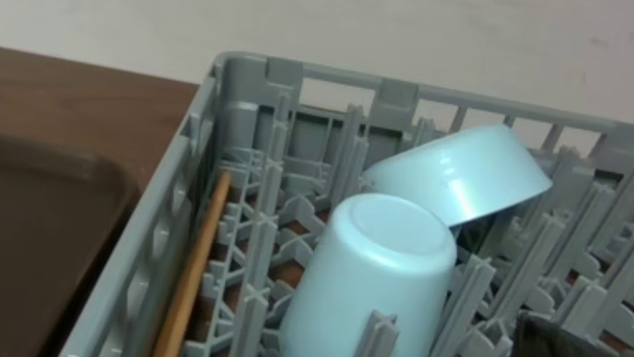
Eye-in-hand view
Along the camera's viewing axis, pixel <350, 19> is 57 centimeters out.
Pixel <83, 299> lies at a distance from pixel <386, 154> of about 27 centimeters.
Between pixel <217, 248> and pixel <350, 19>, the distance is 32 centimeters.
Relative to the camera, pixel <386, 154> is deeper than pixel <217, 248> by 11 centimeters.
